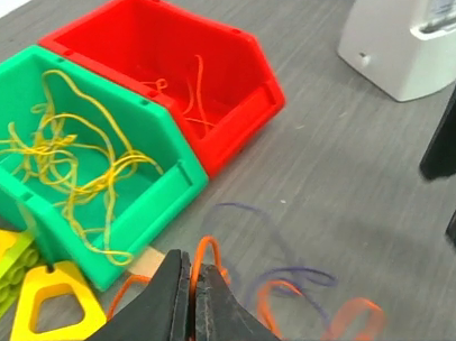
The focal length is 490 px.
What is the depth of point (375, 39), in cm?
48.3
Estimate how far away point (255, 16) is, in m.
0.59
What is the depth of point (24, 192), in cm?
29.9
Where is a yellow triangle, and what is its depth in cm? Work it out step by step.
Location: (49, 284)
Opposite edges: (18, 303), (96, 300)
Size in pixels = sqrt((96 - 18)^2 + (303 - 300)^2) = 78 px
True size ≈ 5.2 cm
Distance from the camera = focal length * true size / size in pixels = 490 * 5.2 / 78 = 32.7 cm
